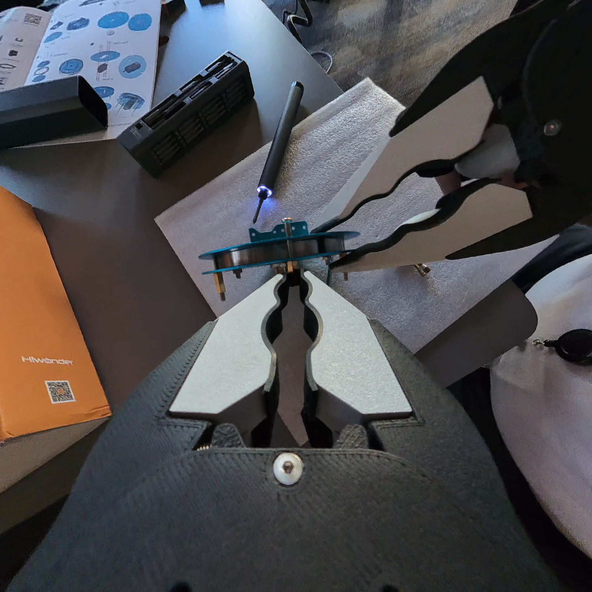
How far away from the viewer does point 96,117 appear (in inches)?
12.72

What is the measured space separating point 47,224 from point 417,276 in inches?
16.69

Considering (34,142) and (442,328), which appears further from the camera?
(34,142)

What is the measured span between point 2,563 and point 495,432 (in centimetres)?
46.8

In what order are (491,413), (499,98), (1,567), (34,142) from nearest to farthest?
1. (499,98)
2. (1,567)
3. (491,413)
4. (34,142)

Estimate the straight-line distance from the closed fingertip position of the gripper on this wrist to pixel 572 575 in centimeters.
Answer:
40.6

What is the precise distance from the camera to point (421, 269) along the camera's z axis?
227mm

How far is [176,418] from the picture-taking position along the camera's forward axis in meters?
0.064

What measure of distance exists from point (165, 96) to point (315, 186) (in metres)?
0.260

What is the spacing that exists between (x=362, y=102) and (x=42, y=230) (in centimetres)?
41.2

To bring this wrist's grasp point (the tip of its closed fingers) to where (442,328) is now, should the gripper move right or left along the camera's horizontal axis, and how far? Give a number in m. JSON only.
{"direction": "right", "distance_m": 0.132}

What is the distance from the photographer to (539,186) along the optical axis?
4.63 inches

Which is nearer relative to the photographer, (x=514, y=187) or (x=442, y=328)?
(x=514, y=187)

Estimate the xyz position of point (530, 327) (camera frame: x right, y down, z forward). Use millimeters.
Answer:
(206, 27, 218)

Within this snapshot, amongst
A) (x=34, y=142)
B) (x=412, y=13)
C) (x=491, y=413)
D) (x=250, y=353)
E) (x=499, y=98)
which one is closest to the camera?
(x=250, y=353)

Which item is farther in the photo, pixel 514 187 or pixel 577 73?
pixel 514 187

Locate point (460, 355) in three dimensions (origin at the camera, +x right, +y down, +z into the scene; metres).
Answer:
(0.143, 0.052, 0.217)

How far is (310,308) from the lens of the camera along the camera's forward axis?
10.3 cm

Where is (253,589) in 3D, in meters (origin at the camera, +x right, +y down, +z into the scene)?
(-0.006, 0.044, 0.037)

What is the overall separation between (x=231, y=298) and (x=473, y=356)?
0.744 feet

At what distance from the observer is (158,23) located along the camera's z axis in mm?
365

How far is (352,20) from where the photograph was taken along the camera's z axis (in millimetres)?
1357

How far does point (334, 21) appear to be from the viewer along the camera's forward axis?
136.9 centimetres

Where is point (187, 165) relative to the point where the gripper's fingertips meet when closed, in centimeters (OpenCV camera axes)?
(-13.2, -14.5, 15.0)

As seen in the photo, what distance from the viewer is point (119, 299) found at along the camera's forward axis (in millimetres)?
261

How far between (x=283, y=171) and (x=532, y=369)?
322mm

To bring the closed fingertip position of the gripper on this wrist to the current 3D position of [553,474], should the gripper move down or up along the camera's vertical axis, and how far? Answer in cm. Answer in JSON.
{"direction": "down", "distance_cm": 17.4}
